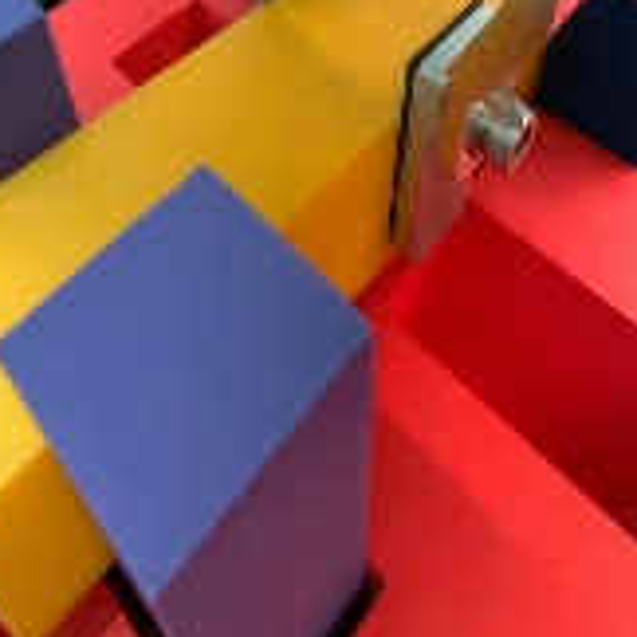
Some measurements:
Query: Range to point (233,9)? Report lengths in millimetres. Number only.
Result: 191
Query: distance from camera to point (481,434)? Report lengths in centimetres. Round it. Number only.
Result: 12
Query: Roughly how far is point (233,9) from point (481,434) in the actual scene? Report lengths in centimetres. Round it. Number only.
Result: 13
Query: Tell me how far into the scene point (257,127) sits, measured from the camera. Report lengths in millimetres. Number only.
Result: 110
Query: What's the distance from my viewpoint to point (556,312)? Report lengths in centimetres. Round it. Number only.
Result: 15
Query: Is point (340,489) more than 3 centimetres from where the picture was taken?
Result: yes
